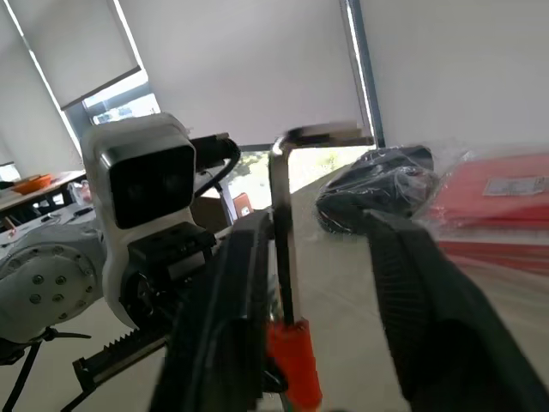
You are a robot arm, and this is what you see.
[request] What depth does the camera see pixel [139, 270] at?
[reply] 7 in
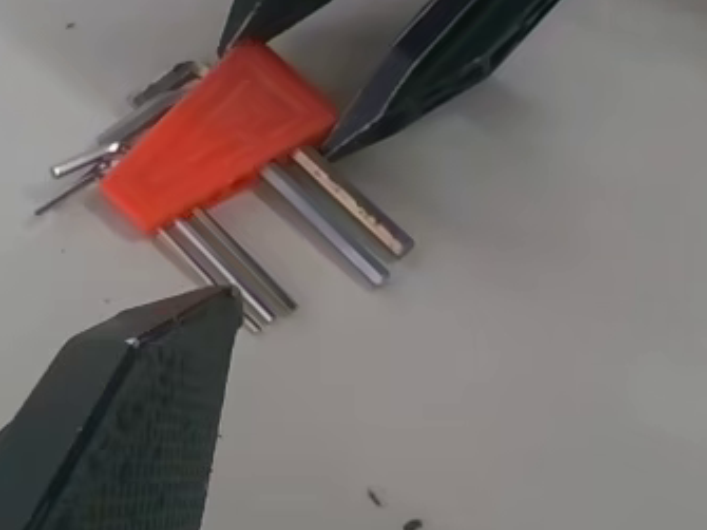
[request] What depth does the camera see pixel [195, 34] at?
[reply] 8 in
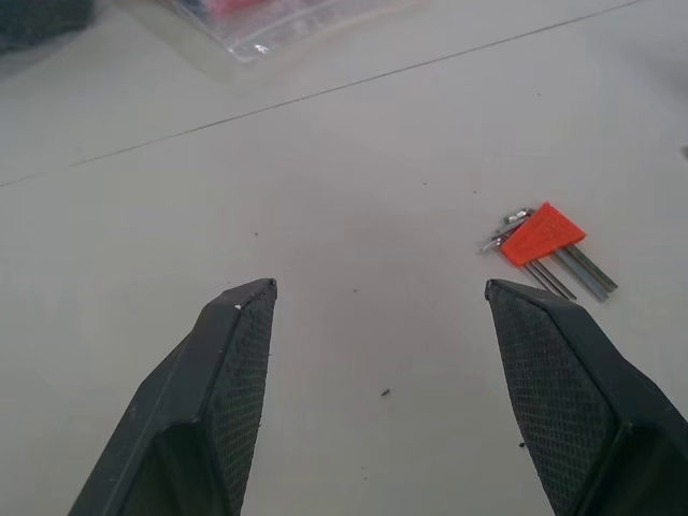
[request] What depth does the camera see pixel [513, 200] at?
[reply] 10 in
